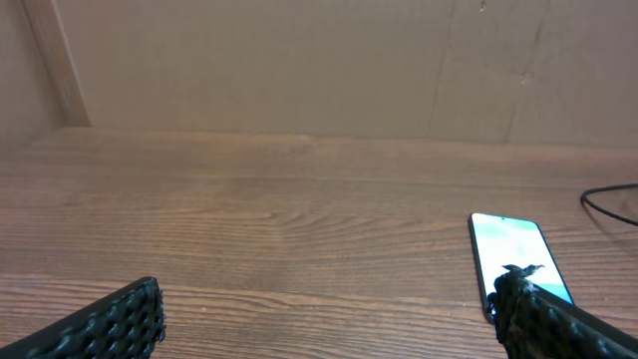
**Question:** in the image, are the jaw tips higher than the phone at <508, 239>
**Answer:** no

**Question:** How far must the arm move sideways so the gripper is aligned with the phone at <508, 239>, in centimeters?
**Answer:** right by 20.9 cm

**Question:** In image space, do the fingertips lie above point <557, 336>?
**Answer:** yes

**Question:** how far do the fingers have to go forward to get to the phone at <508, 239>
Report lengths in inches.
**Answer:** approximately 8.7 in

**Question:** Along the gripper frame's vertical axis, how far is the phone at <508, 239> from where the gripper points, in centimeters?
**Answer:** down by 14.3 cm

